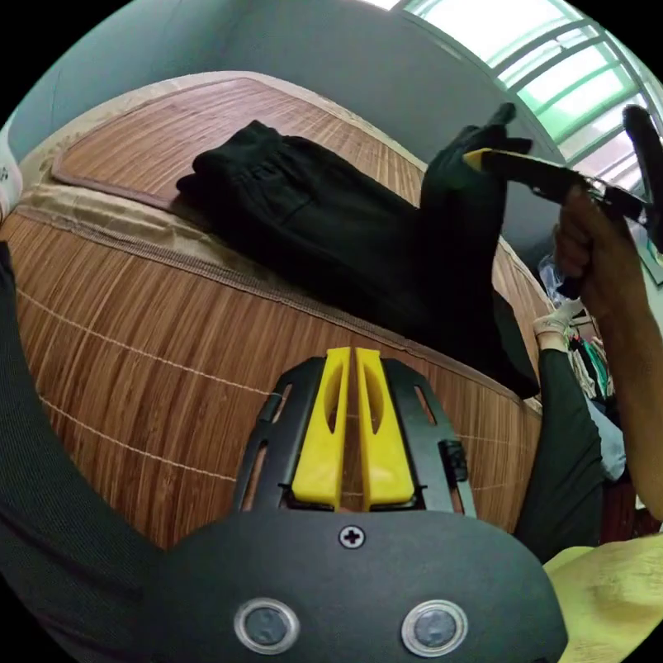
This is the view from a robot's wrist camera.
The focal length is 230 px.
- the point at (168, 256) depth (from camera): 19 centimetres.
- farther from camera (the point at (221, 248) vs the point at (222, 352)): The point at (221, 248).
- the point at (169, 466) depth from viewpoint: 13 centimetres.
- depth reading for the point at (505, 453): 29 centimetres.
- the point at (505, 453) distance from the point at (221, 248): 51 centimetres.
